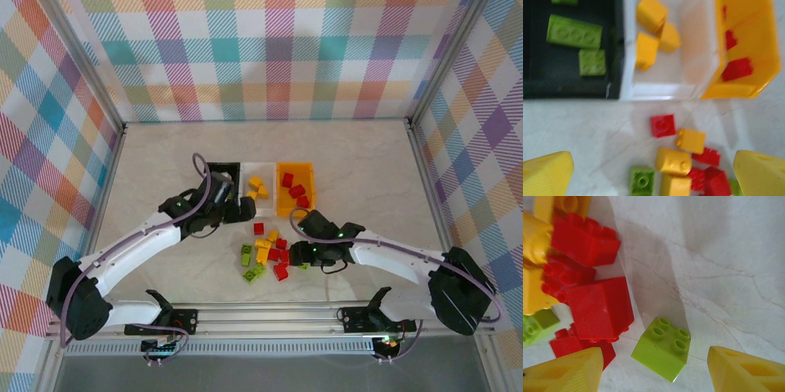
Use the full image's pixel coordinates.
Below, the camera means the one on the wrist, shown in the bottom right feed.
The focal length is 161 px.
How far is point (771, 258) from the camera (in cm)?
9.4
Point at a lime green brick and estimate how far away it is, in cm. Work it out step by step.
Pixel: (662, 349)
Opposite edges: (643, 333), (687, 361)
Span in the image = sqrt((687 - 643)**2 + (361 - 333)**2) = 52 px
True span ~ 3.1 cm
Depth = focal length * true span / span in the image = 161 * 3.1 / 52 = 9.6 cm
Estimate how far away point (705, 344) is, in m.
0.120
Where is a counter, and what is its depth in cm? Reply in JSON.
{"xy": [719, 257], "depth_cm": 10.2}
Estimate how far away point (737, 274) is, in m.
0.102
